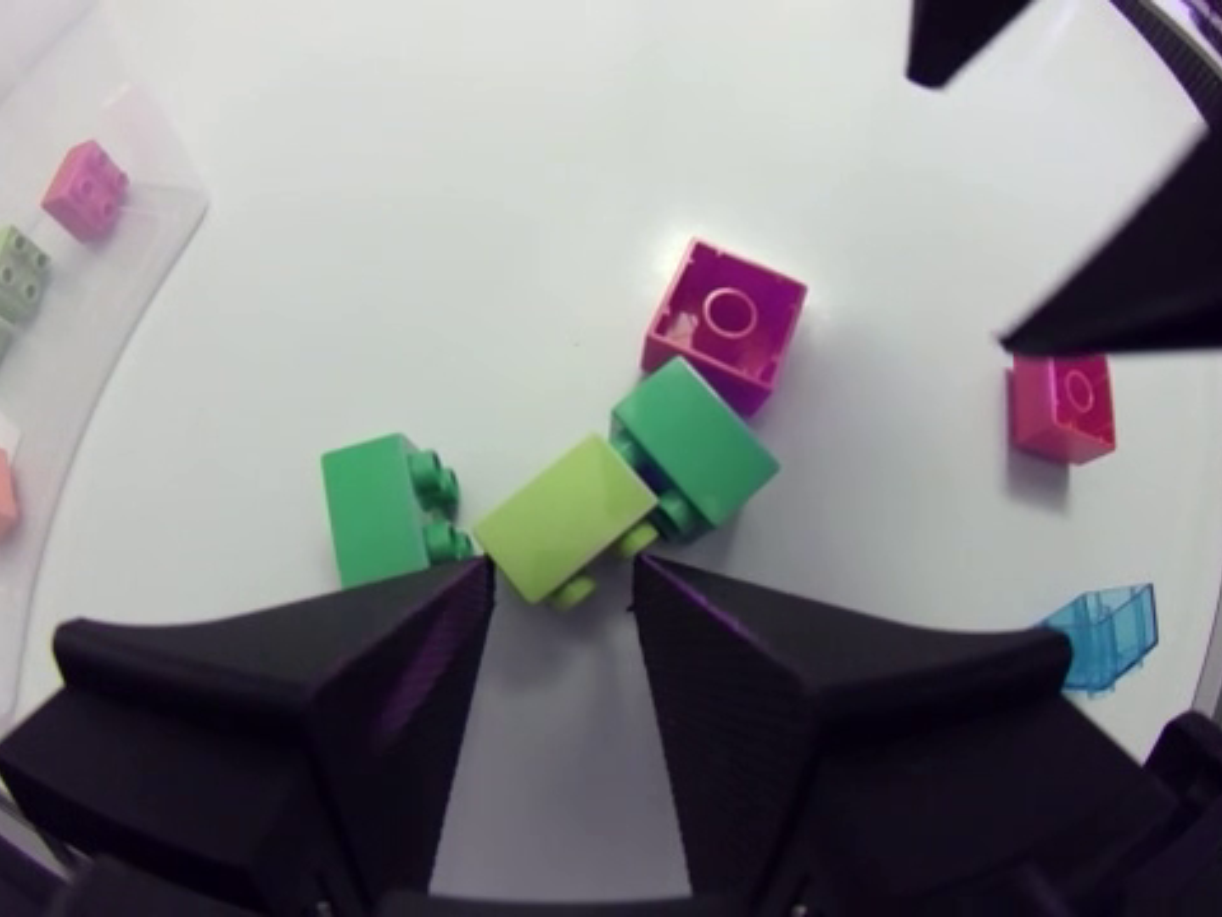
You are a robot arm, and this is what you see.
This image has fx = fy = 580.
So how far away from us is the lime brick in this picture, in cm? A rough figure will do. 11
Is the lime brick's width bigger than 3.5 cm? Write 1 for yes and 0 for no. 0
